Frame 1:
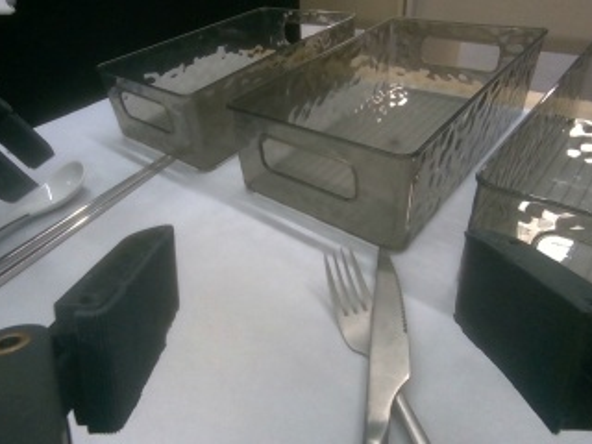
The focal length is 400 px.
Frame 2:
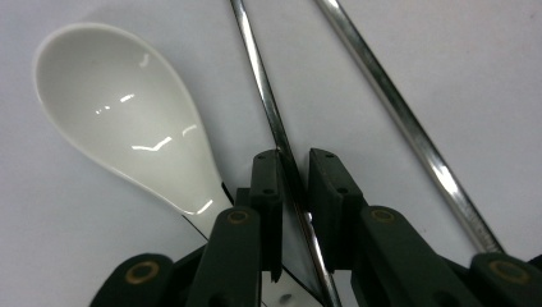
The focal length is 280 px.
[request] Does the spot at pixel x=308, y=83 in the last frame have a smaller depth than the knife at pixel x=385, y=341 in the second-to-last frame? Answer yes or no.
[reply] yes
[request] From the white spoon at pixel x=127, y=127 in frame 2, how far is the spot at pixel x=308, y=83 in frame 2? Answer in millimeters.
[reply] 66 mm
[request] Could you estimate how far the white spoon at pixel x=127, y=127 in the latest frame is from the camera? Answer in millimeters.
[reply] 88 mm
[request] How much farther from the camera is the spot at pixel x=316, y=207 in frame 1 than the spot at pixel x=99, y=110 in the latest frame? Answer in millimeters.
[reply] 211 mm
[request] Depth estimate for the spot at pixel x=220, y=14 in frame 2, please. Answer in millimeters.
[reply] 102 mm
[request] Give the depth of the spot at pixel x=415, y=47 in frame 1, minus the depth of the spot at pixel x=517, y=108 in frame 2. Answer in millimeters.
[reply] 342 mm
